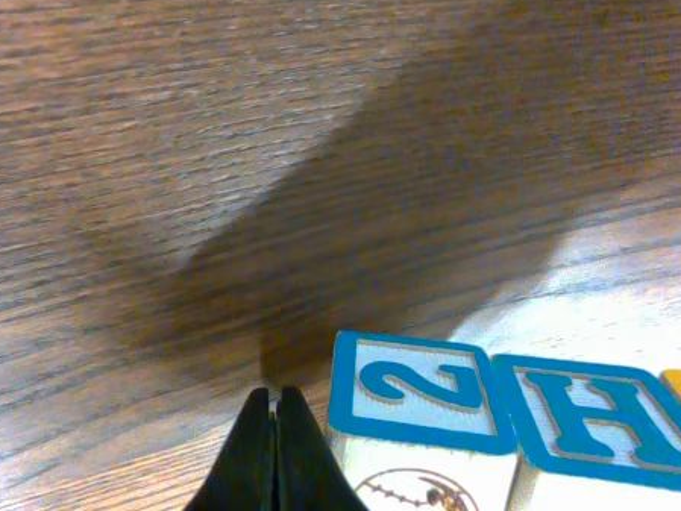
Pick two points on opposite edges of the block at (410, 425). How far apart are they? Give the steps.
True size ≈ 2.8 cm
Edges: (329, 418), (512, 435)
Apparent size = sqrt((512 - 329)^2 + (435 - 418)^2) = 184 px
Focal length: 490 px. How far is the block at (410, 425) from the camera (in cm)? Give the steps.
Distance = focal length * true size / apparent size = 490 * 2.8 / 184 = 7.5 cm
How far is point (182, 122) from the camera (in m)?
0.079
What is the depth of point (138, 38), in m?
0.073
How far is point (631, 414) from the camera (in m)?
0.083
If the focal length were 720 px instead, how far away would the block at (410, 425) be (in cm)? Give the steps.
Distance = focal length * true size / apparent size = 720 * 2.8 / 184 = 11.0 cm
